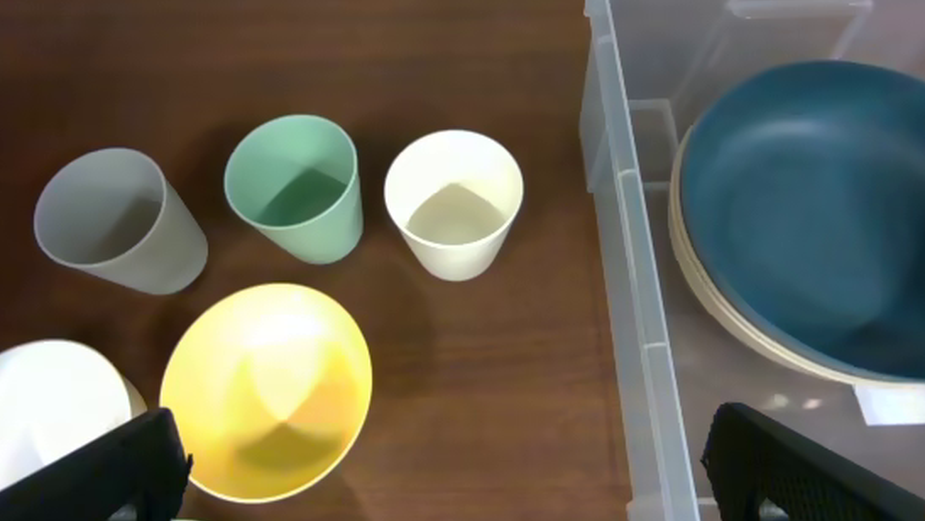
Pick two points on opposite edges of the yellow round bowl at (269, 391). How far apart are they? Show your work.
Real span ≈ 11.9 cm
Edge pixels: (231, 294), (309, 485)
Span in pixels = sqrt((309 - 231)^2 + (485 - 294)^2) = 206 px
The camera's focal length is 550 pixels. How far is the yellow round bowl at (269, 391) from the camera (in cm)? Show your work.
Distance from the camera = focal length * real span / span in pixels = 550 * 11.9 / 206 = 31.8 cm
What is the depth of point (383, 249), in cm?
38.9
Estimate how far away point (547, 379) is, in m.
0.35
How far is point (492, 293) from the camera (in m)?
0.37
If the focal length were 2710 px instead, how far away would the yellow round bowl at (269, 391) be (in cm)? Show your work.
Distance from the camera = focal length * real span / span in pixels = 2710 * 11.9 / 206 = 156.5 cm
